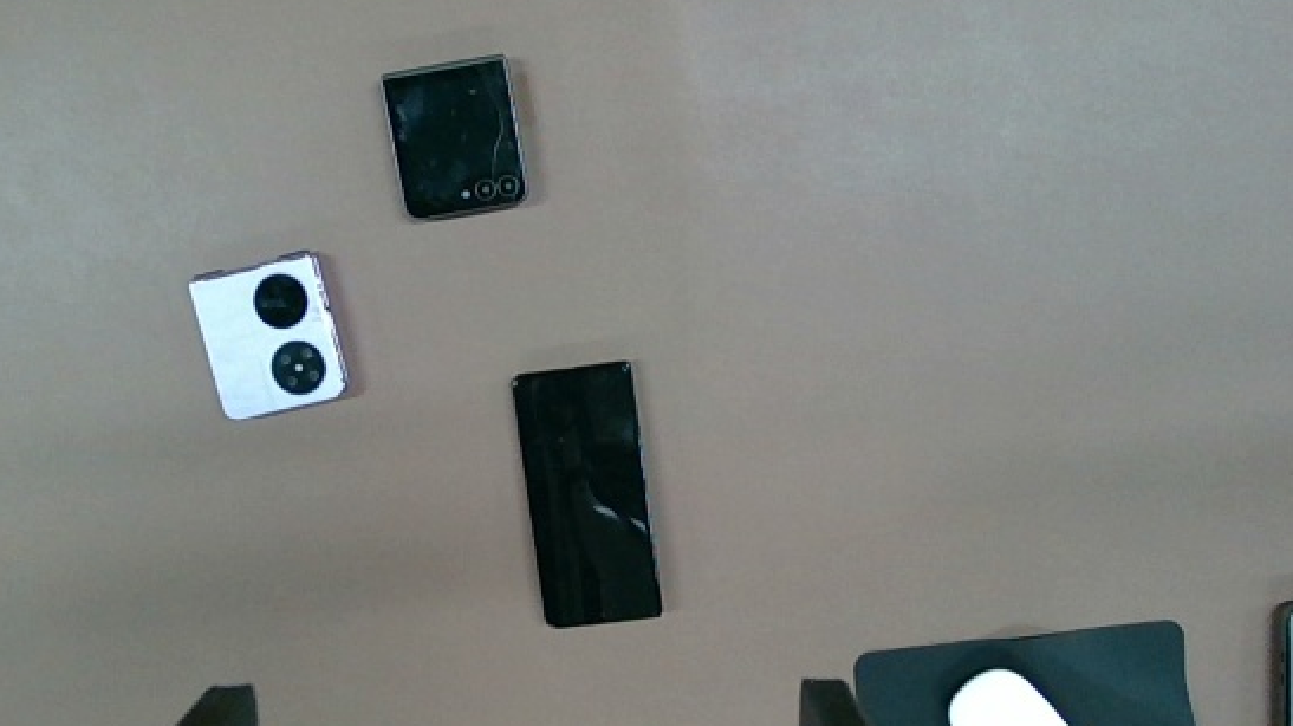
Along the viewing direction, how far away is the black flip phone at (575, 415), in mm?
Roughly 547 millimeters.
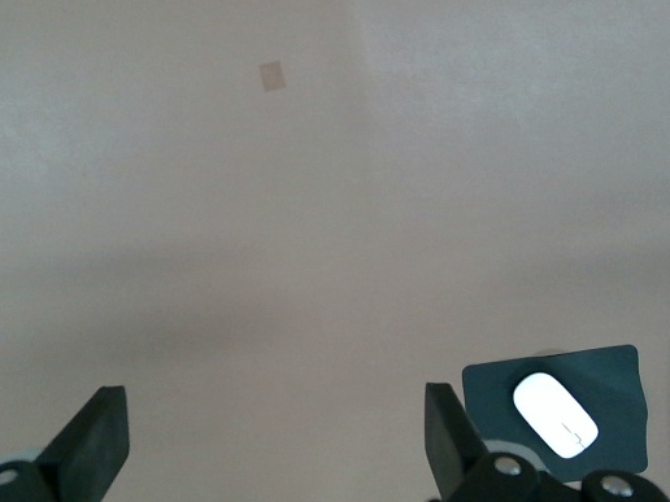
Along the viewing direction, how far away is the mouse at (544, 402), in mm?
Roughly 563 millimeters.
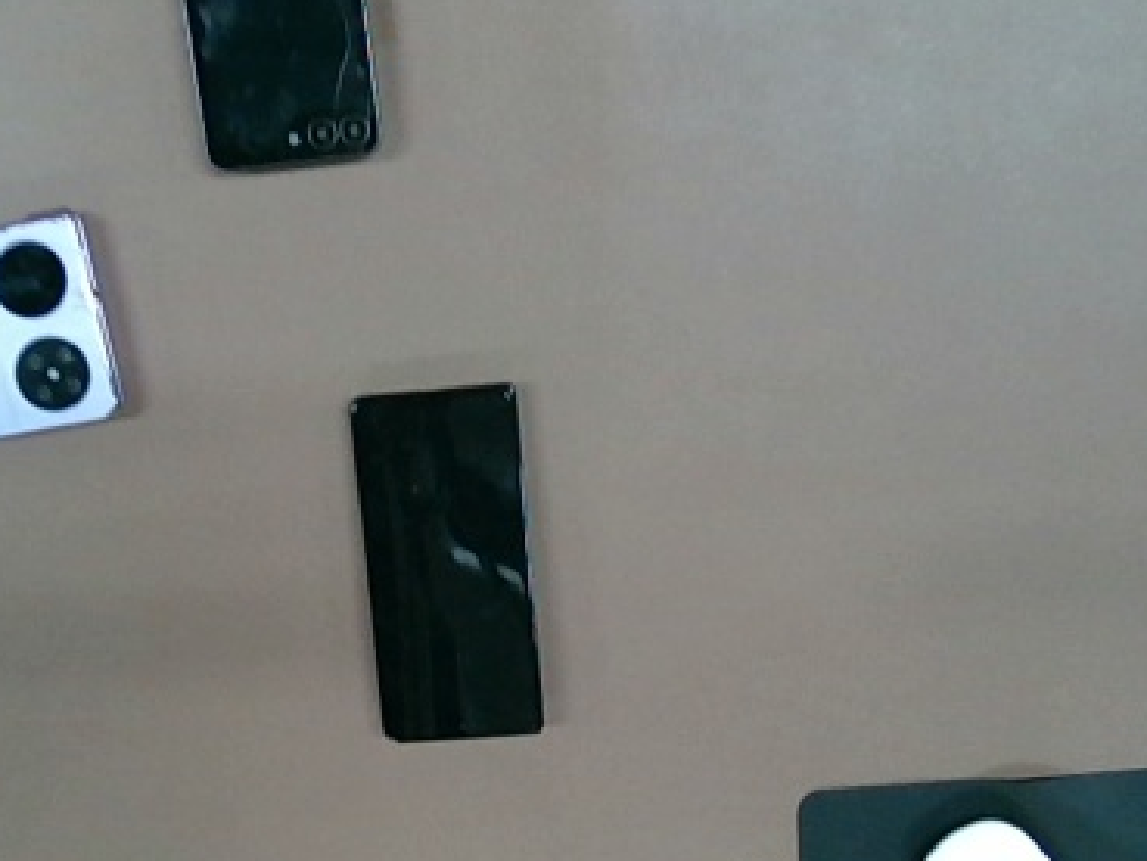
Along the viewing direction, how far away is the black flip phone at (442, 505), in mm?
Roughly 524 millimeters.
